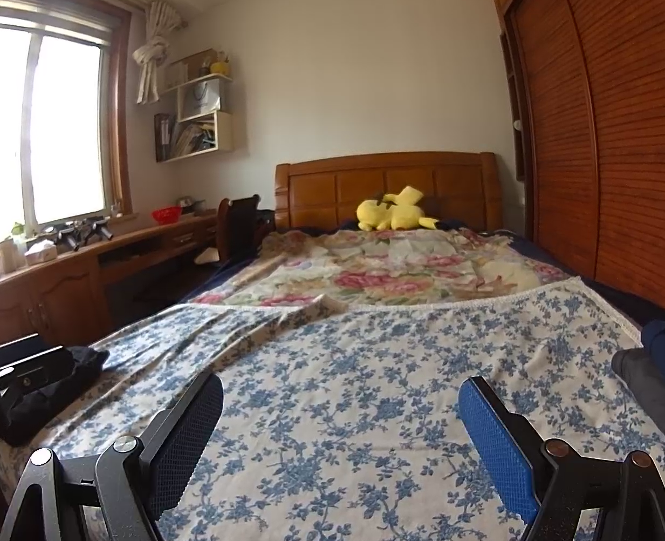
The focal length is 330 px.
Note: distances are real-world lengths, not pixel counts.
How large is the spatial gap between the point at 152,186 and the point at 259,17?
1.516 m

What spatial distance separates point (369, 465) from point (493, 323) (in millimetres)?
507

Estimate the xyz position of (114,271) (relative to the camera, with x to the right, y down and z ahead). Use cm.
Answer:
(-103.3, -0.5, 132.4)

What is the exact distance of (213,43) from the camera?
2.053 metres

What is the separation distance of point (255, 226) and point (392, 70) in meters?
1.374

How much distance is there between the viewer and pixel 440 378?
0.560m

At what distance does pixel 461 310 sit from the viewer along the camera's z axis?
841mm

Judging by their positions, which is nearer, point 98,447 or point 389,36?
point 98,447

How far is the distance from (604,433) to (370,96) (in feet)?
7.183

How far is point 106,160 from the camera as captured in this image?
1727mm

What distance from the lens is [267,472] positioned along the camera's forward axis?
0.373 m

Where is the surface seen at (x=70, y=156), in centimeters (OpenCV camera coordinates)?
(-158.1, -70.8, 144.8)

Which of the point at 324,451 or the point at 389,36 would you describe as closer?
the point at 324,451

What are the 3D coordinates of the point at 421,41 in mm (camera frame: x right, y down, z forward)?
(590, -1566, 1813)

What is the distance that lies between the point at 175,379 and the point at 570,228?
150.9cm

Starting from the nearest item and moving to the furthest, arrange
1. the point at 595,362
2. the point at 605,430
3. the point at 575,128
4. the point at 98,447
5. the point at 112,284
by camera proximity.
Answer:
the point at 605,430 → the point at 98,447 → the point at 595,362 → the point at 575,128 → the point at 112,284

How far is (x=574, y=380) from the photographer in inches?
17.95

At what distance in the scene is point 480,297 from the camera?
36.17 inches

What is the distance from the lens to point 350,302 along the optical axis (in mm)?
1019

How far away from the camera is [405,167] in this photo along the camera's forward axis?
2012 mm

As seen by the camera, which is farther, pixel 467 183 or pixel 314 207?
pixel 314 207

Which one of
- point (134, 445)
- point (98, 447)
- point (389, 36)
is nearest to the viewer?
point (134, 445)

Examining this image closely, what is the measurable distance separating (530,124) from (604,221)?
859mm
